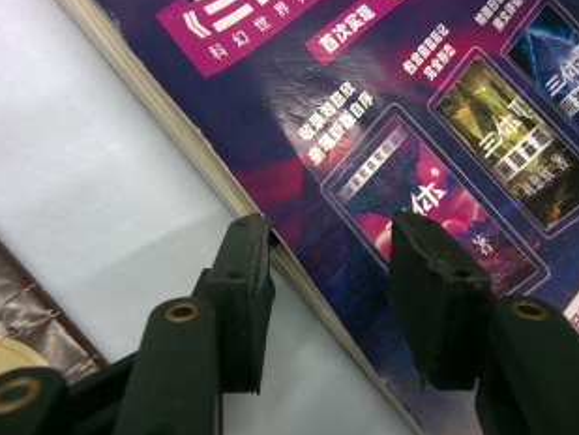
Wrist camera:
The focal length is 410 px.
Work out how far the surface at (x=293, y=375) is from the surface at (x=501, y=34). Reply in plain English.
=> Straight line: 146 millimetres.
Can you tell how far the surface at (x=193, y=171) is from the camera? Reply in plain English.
=> Roughly 119 millimetres.
Compared with the surface at (x=501, y=34), is the surface at (x=44, y=240) farther from the camera? Return a boolean.
=> False
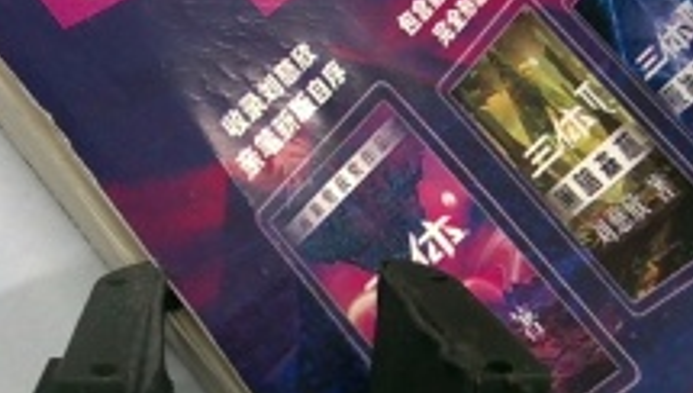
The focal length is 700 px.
Work out how far the surface at (x=546, y=69) is from the surface at (x=236, y=281). Reply in plain English.
=> Straight line: 88 millimetres.
Can you tell how far the surface at (x=236, y=281) is from the camera? Reply in plain English.
=> Roughly 109 millimetres.
Compared with the surface at (x=24, y=175), is the surface at (x=262, y=30) farther from the camera? Return a boolean.
=> True
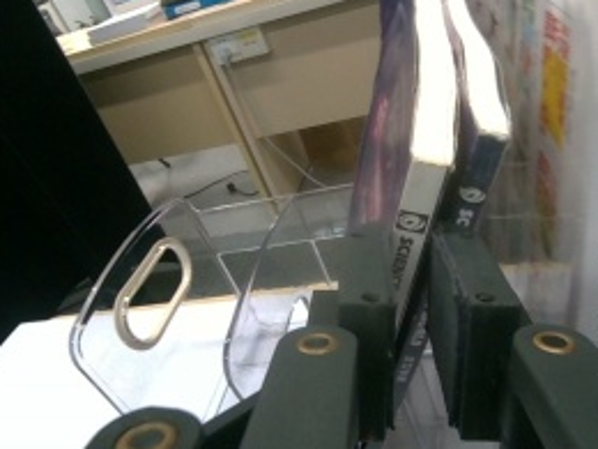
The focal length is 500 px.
Work out how far the surface at (x=224, y=125) is from the surface at (x=509, y=378). Reply in plain English.
=> Straight line: 1683 millimetres.
Can you tell how far the surface at (x=419, y=199) is from the camera? Reply in plain English.
=> Roughly 91 millimetres.
Compared with the surface at (x=279, y=160), is the surface at (x=17, y=318) farther from the camera? Return a boolean.
=> False
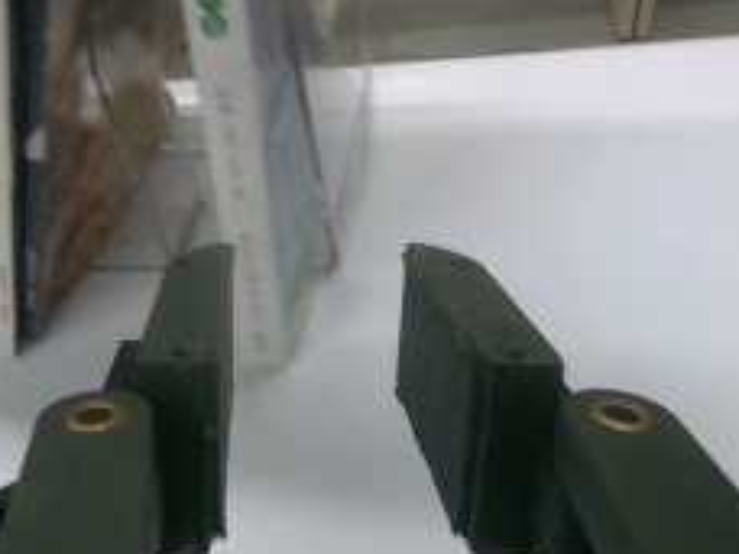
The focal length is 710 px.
Work out how far the surface at (x=11, y=277) is from the surface at (x=312, y=500). Reply in plain English.
=> Straight line: 143 millimetres.
Can you tell how far the surface at (x=478, y=170) is from the camera? Reply in plain English.
=> Roughly 360 millimetres.
Compared with the surface at (x=384, y=309), is the surface at (x=312, y=500) farther from the camera? Return a boolean.
=> False
